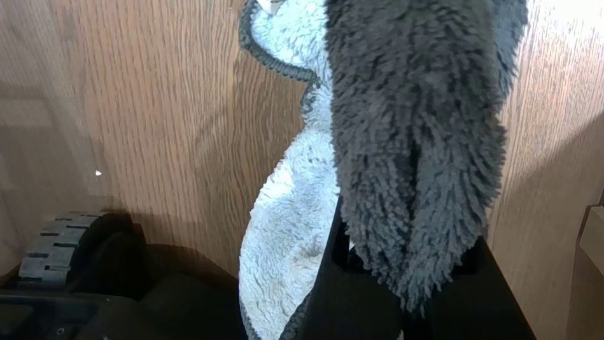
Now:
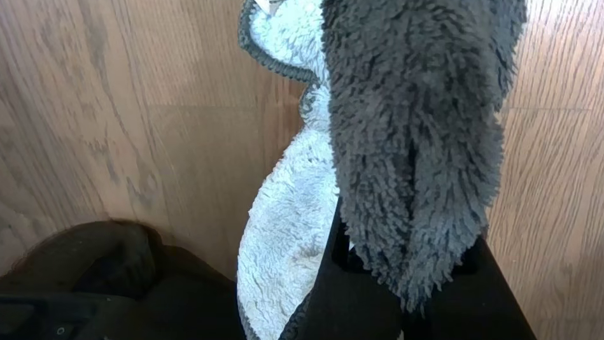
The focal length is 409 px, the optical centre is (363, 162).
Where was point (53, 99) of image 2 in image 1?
out of view
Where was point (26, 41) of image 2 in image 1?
out of view
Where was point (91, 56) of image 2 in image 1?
out of view
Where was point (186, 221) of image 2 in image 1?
[29, 203]
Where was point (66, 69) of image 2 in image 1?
out of view
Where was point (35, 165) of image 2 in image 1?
out of view
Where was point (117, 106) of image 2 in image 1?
out of view
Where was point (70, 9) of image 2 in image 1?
out of view
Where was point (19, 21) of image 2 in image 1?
out of view
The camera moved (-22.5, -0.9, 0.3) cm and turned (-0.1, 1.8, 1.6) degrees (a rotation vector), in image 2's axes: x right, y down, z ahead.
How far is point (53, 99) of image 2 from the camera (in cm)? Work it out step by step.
In image 1: out of view, so can't triangulate
Depth ≈ 43.8 cm
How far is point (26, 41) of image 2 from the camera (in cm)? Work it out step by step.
In image 1: out of view, so can't triangulate
Depth ≈ 41.3 cm
